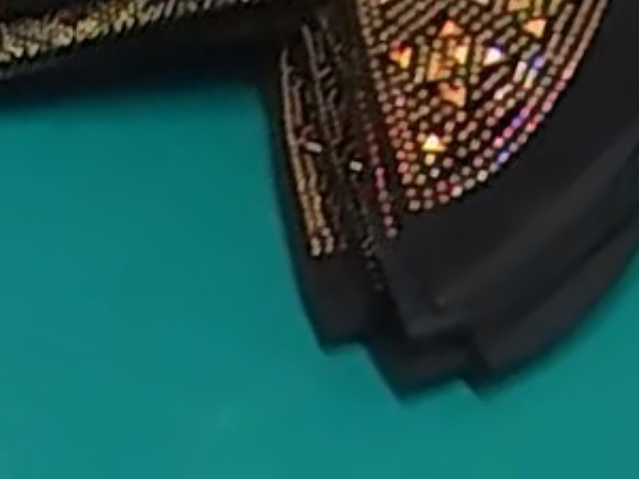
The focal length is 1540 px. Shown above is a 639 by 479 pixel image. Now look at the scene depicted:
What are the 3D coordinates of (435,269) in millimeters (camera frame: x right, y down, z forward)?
(24, 6, 317)

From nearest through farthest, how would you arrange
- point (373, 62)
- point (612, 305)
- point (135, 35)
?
1. point (612, 305)
2. point (373, 62)
3. point (135, 35)

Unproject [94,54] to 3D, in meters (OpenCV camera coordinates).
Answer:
(-0.061, -0.050, 0.413)

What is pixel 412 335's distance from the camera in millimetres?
307

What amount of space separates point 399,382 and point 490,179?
50 millimetres

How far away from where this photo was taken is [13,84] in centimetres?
41.7

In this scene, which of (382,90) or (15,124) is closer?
(382,90)

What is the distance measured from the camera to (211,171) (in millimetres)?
392

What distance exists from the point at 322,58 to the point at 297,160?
0.115 ft

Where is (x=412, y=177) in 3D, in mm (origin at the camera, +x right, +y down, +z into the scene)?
(20, -13, 337)

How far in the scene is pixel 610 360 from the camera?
32.0cm

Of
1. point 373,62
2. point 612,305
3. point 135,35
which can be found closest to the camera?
point 612,305

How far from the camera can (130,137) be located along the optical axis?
0.408m

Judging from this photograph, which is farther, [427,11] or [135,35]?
[135,35]

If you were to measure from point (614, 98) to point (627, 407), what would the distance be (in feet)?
0.240

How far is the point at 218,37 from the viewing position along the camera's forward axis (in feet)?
1.355

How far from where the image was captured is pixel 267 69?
1.344 feet

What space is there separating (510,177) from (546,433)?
0.185ft

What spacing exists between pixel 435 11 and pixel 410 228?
65 mm

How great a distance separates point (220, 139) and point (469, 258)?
104 millimetres

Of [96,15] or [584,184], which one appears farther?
[96,15]

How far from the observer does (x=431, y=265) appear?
31.9 centimetres

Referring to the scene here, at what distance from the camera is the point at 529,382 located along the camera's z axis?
0.312 m
